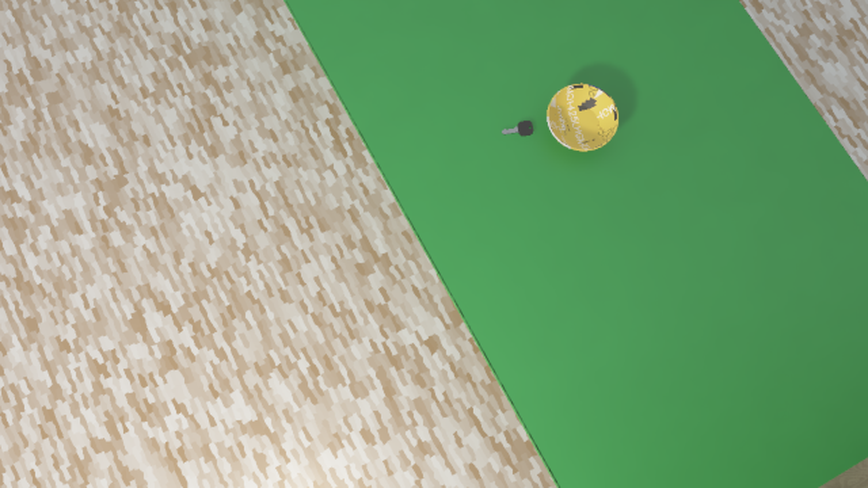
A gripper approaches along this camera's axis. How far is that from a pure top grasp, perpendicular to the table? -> approx. 12°
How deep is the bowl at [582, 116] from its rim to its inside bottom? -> approx. 0.025 m
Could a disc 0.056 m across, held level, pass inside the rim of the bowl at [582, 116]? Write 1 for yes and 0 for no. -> 1
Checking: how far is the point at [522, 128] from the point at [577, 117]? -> approx. 0.073 m
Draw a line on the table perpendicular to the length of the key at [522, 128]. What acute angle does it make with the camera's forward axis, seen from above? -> approx. 9°
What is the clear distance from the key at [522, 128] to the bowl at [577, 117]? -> approx. 0.025 m
